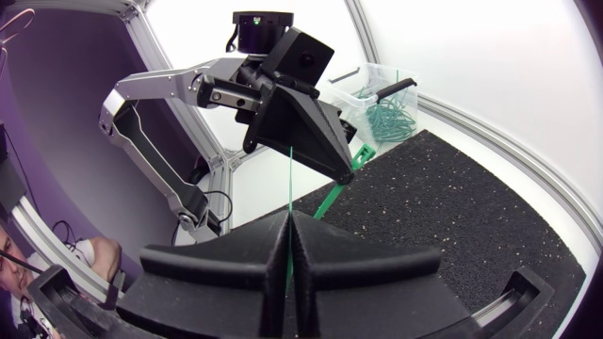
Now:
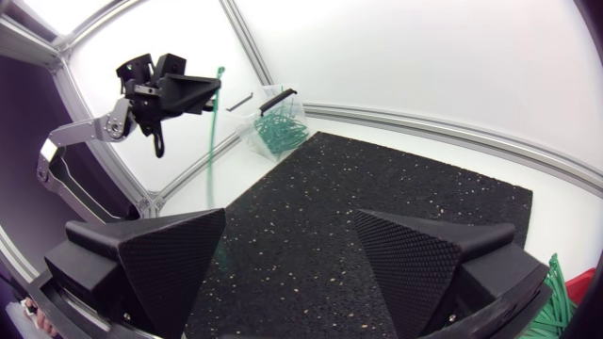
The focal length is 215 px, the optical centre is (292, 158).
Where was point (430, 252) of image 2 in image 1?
on the gripper
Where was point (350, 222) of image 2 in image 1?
[444, 252]
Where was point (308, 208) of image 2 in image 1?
[406, 221]
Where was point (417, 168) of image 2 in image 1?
[516, 210]
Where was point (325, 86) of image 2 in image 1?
[439, 80]
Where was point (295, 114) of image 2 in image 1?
[406, 104]
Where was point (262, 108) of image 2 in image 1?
[379, 94]
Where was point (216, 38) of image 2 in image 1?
[321, 0]
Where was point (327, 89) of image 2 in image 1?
[440, 85]
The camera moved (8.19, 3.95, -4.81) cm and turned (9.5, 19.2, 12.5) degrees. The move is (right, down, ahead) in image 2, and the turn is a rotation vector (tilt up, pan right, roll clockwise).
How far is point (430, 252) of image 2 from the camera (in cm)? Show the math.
Match in image 1: it moves with the camera, so can't triangulate
Depth by eye ≈ 5.1 cm
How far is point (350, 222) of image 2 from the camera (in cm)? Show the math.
Match in image 1: (444, 252)
Lens distortion: too large to triangulate
Depth by eye ≈ 35.1 cm
